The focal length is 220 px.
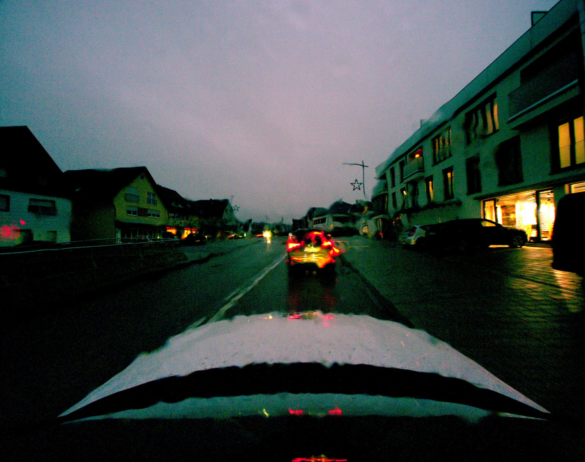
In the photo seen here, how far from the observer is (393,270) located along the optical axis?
25.1ft

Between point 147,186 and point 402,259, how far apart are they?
4088cm

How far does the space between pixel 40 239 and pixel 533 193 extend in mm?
40362

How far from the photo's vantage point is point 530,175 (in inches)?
430

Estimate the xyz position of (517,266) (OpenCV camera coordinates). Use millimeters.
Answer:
(6543, 1059, 6473)

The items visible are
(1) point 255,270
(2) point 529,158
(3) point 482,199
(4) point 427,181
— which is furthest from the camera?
(4) point 427,181

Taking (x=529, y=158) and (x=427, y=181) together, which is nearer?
(x=529, y=158)

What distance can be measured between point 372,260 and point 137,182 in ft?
126

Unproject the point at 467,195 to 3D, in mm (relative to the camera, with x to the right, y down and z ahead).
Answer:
(11777, -2330, 15065)

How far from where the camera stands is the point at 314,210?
768 cm

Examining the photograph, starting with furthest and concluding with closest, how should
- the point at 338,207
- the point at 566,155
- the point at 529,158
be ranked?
the point at 338,207
the point at 529,158
the point at 566,155

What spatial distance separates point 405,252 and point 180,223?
2652 centimetres

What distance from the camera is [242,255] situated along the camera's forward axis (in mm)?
13886

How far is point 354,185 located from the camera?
2294 centimetres

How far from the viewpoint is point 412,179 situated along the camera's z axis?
21.5 meters

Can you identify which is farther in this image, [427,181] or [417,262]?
[427,181]

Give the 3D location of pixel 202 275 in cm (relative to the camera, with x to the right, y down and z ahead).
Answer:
(-340, 162, 790)

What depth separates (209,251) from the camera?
16.1 meters

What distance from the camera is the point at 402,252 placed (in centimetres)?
1202

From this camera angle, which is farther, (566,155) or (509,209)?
(509,209)

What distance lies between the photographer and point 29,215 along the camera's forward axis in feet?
71.8

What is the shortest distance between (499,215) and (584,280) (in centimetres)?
1151

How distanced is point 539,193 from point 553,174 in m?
1.08
